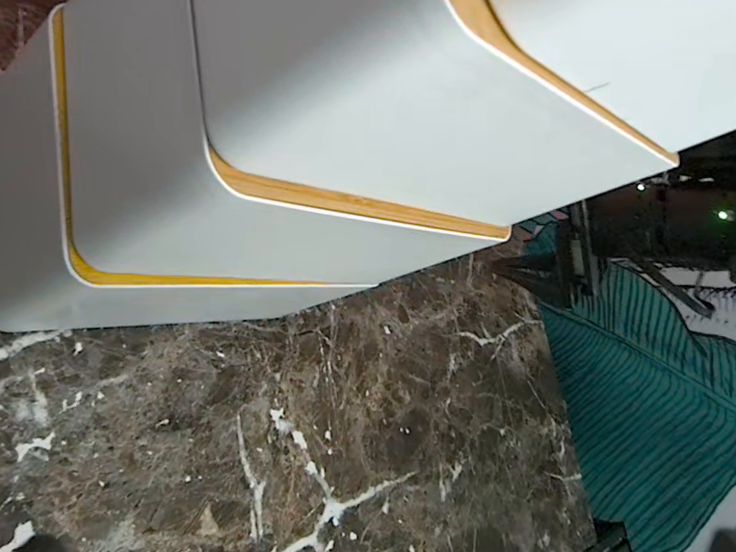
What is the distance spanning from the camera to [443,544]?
0.55 meters

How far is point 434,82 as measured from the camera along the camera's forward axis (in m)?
0.17

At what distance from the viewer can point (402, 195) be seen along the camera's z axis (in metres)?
0.27

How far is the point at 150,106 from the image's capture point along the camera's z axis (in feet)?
0.76

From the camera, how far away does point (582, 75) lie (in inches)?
7.56

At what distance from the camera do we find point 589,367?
2.777 feet

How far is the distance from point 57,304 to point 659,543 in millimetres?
745

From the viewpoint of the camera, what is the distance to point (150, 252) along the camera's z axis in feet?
0.84

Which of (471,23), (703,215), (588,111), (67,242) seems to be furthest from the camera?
(703,215)

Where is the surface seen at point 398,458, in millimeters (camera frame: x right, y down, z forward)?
(24, 132, 538)

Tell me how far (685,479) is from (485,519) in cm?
31.1

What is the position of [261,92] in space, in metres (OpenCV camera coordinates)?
(-0.032, -0.052, 0.189)

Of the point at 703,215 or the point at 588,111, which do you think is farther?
the point at 703,215

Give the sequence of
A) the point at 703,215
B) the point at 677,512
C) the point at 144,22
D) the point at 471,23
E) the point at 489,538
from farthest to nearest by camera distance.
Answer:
the point at 677,512, the point at 489,538, the point at 703,215, the point at 144,22, the point at 471,23

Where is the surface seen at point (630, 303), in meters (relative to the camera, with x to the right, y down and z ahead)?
(0.329, 0.028, 0.815)

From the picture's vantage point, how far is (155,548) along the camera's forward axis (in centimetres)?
36.7

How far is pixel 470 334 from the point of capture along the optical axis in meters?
0.67

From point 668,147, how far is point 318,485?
0.31m

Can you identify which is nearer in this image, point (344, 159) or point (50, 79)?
point (344, 159)

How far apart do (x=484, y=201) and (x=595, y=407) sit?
619 millimetres

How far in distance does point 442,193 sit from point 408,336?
0.32 metres

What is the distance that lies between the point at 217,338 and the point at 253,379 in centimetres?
3.7

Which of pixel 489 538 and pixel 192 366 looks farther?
pixel 489 538
